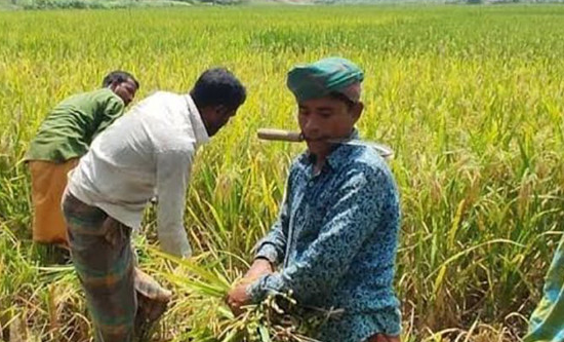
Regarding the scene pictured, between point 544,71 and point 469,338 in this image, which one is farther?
point 544,71

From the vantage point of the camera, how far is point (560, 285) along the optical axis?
219cm

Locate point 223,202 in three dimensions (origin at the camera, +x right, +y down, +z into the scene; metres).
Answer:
(-0.29, 0.15, 3.73)

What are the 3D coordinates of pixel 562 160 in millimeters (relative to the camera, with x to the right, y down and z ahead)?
(1323, -49, 3635)

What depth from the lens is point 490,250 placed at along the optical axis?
10.8 feet

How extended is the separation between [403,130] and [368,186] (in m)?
2.66

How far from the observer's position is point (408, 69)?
8.32m

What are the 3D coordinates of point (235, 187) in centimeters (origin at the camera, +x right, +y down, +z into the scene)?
(-23, 8, 375)

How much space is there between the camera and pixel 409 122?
4773 mm

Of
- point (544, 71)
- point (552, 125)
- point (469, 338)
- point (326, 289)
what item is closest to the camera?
point (326, 289)

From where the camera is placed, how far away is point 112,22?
20.1m

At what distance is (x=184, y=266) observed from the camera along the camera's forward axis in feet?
7.11

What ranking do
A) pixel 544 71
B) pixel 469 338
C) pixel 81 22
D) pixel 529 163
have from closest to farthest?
pixel 469 338
pixel 529 163
pixel 544 71
pixel 81 22

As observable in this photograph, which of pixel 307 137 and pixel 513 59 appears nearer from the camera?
pixel 307 137

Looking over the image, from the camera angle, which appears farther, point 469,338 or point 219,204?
point 219,204

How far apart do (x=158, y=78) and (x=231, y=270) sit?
358cm

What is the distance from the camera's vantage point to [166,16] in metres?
24.6

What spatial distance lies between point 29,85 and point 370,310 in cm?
502

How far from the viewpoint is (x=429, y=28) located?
19.9 metres

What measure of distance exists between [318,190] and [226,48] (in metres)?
10.1

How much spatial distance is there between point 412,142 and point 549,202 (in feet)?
3.05

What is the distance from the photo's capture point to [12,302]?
3408 millimetres

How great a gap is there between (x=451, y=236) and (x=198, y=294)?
4.61 feet
